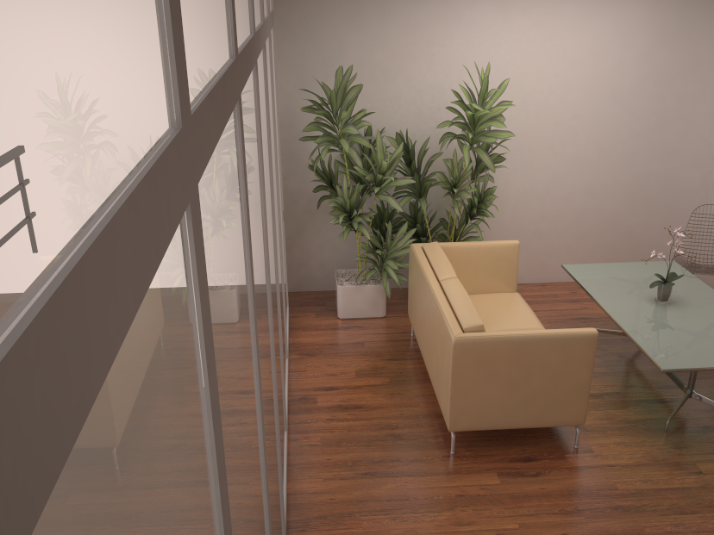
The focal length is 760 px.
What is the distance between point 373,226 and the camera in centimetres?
670

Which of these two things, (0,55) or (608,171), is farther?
(608,171)

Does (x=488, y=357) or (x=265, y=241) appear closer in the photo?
(x=265, y=241)

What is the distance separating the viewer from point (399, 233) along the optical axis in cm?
643

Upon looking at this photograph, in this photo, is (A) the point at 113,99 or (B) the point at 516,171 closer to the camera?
(A) the point at 113,99

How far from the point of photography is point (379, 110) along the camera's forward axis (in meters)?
6.75

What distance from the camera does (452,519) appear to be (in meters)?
4.04

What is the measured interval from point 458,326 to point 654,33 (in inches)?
147

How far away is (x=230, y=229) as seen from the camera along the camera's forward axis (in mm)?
1680

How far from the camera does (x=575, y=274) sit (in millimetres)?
6015

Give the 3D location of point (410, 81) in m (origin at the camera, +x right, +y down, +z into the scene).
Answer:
(0.46, -1.58, 6.69)

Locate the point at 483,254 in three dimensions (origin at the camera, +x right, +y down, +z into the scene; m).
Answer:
(0.99, -0.10, 6.02)

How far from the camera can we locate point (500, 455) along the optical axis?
4.63m

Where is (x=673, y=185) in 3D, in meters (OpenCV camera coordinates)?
(2.92, -0.75, 7.19)

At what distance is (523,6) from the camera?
21.5 ft

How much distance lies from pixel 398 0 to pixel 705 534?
4638 mm

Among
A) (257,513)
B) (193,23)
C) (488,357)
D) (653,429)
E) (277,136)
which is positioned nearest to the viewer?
(193,23)

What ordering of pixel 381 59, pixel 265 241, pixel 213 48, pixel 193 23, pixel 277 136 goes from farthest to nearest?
1. pixel 381 59
2. pixel 277 136
3. pixel 265 241
4. pixel 213 48
5. pixel 193 23

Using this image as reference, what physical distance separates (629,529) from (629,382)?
5.66ft

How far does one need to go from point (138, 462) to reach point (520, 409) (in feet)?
13.5

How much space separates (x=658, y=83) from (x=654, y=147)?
55 cm

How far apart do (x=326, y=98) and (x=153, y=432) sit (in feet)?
20.2

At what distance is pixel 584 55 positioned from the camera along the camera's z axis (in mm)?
6729
